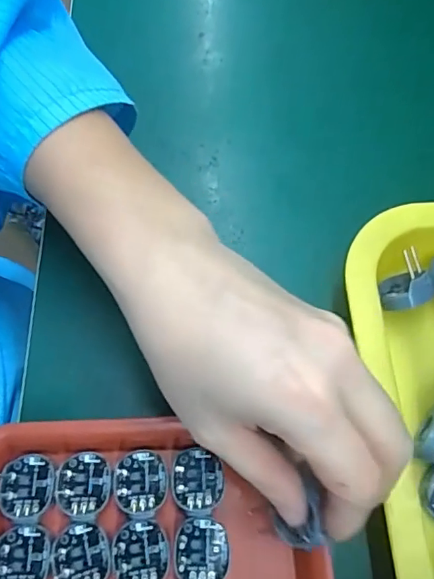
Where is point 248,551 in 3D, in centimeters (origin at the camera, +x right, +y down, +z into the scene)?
(1.4, 11.8, 23.4)

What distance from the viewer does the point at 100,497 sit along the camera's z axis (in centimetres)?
23.3

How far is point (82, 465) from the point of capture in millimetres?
237

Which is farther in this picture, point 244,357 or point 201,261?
point 201,261

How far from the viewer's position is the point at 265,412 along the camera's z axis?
16.7cm

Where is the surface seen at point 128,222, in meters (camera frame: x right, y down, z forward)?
(-0.037, -0.028, 0.204)

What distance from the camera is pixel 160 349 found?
18.9cm

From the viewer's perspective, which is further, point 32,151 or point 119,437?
point 119,437

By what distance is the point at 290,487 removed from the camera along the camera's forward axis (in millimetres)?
200

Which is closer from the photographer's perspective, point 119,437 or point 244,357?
point 244,357

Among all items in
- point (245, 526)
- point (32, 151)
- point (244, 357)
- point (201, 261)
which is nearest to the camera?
point (244, 357)

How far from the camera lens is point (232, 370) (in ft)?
0.565

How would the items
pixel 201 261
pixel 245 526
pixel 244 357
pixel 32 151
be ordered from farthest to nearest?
pixel 245 526 → pixel 32 151 → pixel 201 261 → pixel 244 357

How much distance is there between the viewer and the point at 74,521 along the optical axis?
22.9cm

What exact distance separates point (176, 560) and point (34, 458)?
0.261 feet

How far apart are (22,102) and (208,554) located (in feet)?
0.713

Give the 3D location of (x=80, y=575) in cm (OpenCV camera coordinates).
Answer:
(-6.0, 12.4, 22.2)

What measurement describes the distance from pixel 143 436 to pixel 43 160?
0.135 m

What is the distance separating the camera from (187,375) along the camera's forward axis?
183 millimetres

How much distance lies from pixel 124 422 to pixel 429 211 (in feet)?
0.616

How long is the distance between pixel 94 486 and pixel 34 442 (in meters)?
0.035

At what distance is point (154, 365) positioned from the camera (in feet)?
0.647

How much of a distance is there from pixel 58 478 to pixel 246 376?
0.122 m
